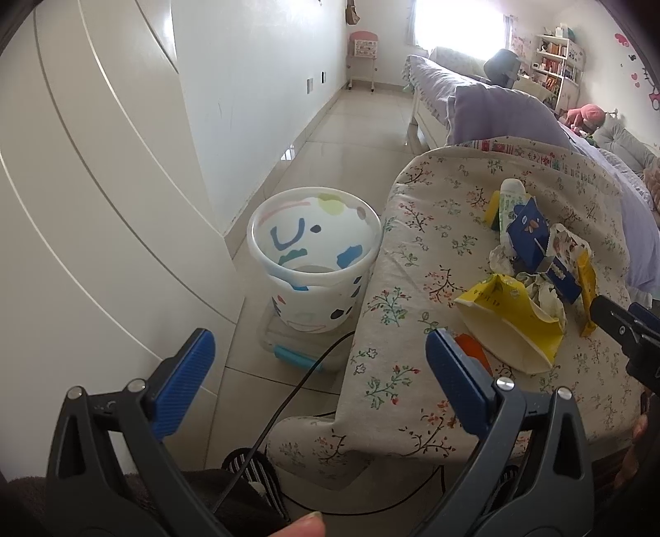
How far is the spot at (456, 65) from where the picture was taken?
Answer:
The depth of the spot at (456, 65) is 176.1 centimeters.
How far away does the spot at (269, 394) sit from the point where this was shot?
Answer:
The spot at (269, 394) sits 46.8 centimeters from the camera.
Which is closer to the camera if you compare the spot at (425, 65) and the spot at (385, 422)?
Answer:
Between the spot at (385, 422) and the spot at (425, 65), the nearer to the camera turns out to be the spot at (385, 422).
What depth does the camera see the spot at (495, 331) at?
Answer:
From the lens, the spot at (495, 331) is about 21.1 centimeters away.
